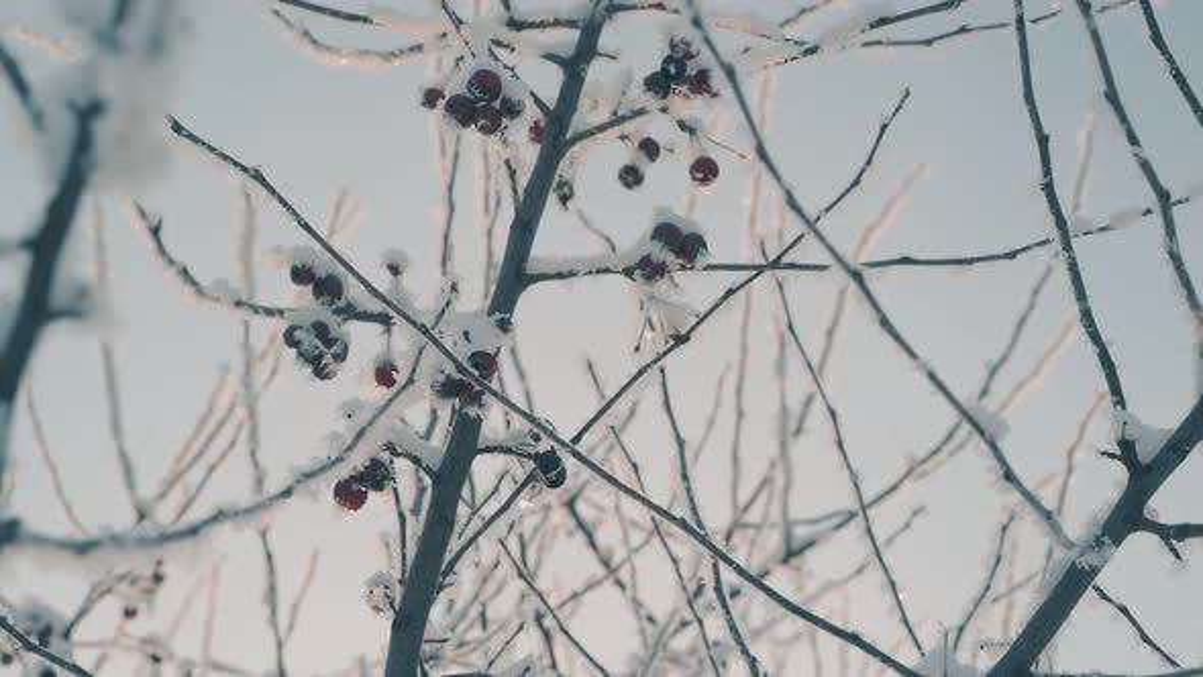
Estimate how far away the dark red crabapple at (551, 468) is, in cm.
211.9
